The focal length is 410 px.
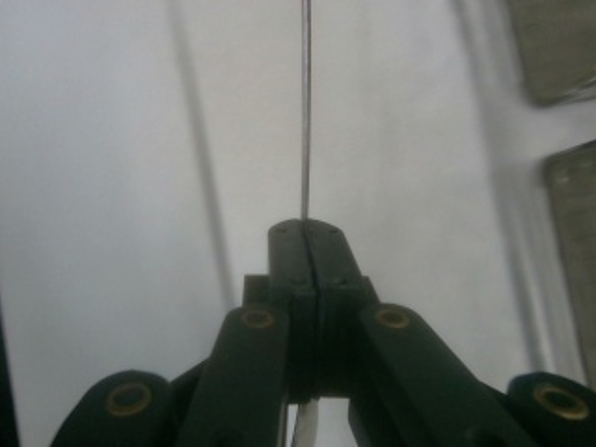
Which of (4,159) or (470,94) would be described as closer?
(4,159)

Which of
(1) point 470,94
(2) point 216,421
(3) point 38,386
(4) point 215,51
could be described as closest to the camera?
(2) point 216,421

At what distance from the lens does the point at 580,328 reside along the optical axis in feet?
0.62

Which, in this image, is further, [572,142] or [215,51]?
[572,142]

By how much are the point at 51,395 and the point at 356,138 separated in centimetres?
16.6

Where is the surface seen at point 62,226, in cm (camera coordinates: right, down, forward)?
(-9.6, 0.1, 15.7)

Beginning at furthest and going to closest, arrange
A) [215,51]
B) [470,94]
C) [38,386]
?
[470,94] > [215,51] > [38,386]

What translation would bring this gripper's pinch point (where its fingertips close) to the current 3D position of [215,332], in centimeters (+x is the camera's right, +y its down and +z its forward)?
(-3.4, 3.9, 5.3)

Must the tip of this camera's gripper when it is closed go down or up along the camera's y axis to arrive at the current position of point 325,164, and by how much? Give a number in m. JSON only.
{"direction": "up", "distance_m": 0.033}

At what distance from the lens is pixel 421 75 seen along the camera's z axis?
194 millimetres

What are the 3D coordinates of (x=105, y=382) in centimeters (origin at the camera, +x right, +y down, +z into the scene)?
(-2.8, 2.3, 5.6)

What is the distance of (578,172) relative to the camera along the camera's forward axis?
178 millimetres

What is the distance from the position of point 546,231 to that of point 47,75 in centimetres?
23.3

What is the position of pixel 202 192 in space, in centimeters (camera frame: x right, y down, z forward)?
(-4.1, -1.3, 16.9)

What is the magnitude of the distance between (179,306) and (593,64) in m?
0.19

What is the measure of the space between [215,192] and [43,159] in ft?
0.23

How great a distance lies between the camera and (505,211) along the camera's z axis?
0.20 metres

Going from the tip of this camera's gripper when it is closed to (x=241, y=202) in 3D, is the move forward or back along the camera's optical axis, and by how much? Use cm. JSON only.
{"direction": "forward", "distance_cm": 6.0}

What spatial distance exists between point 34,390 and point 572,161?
240 mm

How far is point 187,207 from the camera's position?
16.8 cm

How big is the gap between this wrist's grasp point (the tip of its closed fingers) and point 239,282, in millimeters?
64

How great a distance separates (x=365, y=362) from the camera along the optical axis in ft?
0.23

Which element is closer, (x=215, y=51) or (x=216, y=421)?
(x=216, y=421)

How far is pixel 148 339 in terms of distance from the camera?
0.16 metres

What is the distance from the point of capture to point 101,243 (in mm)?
160

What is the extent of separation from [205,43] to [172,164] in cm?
5.6

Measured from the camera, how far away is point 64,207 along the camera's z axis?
0.16m
